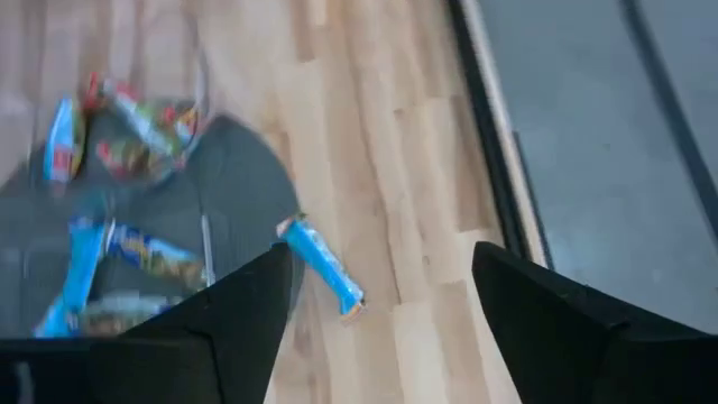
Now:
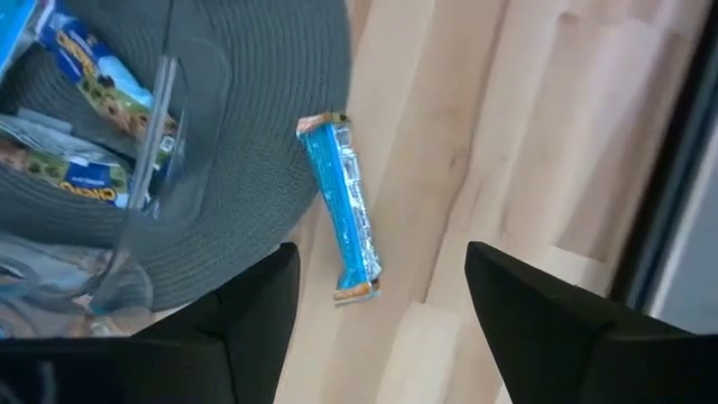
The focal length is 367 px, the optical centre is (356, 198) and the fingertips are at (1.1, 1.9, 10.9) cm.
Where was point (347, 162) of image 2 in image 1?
[314, 237]
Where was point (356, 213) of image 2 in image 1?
[332, 264]
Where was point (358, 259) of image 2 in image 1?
[345, 291]
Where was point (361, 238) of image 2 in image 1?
[341, 276]
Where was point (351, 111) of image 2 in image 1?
[304, 209]
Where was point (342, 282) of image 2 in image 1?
[342, 310]
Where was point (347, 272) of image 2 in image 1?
[342, 302]
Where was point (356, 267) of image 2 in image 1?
[346, 296]
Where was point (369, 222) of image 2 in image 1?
[343, 265]
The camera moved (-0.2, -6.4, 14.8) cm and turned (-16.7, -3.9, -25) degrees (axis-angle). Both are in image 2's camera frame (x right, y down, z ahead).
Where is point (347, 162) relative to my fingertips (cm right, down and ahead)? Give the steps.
Same point in image 1: (314, 237)
Lens distortion: small
Corrected for the turn = (314, 237) rotated by (16.7, 3.9, 25) degrees = (349, 116)
Shift in y = 116 - 162 = -46 px
Pixels from centre = 116 - 198 = -82 px
Depth = (focal length · move down - pixels from centre · move ahead) / shift = (367 · (-6.4) - (-82) · 14.8) / (-46) = (-2348.8 - (-1213.6)) / (-46) = -1135.2 / (-46) = 24.7 cm
Right of the camera = (x - centre x) · depth / focal length = (347 - 356) · 24.7 / 367 = -0.6 cm
Down from the camera = (y - centre y) · depth / focal length = (162 - 198) · 24.7 / 367 = -2.4 cm
From the fingertips = (right, down, depth) - fingertips = (-0.6, -2.4, 24.7) - (1.1, 1.9, 10.9) = (-1.7, -4.3, 13.8) cm
Between the fingers? no
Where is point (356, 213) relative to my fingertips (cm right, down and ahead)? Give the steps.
Same point in image 1: (332, 264)
Lens distortion: small
Corrected for the turn = (332, 264) rotated by (16.7, 3.9, 25) degrees = (354, 149)
Shift in y = 149 - 213 = -64 px
Pixels from centre = 149 - 198 = -49 px
Depth = (focal length · move down - pixels from centre · move ahead) / shift = (367 · (-6.4) - (-49) · 14.8) / (-64) = (-2348.8 - (-725.2)) / (-64) = -1623.6 / (-64) = 25.4 cm
Right of the camera = (x - centre x) · depth / focal length = (356 - 356) · 25.4 / 367 = 0.0 cm
Down from the camera = (y - centre y) · depth / focal length = (213 - 198) · 25.4 / 367 = 1.0 cm
From the fingertips = (right, down, depth) - fingertips = (0.0, 1.0, 25.4) - (1.1, 1.9, 10.9) = (-1.1, -0.9, 14.5) cm
Between the fingers? no
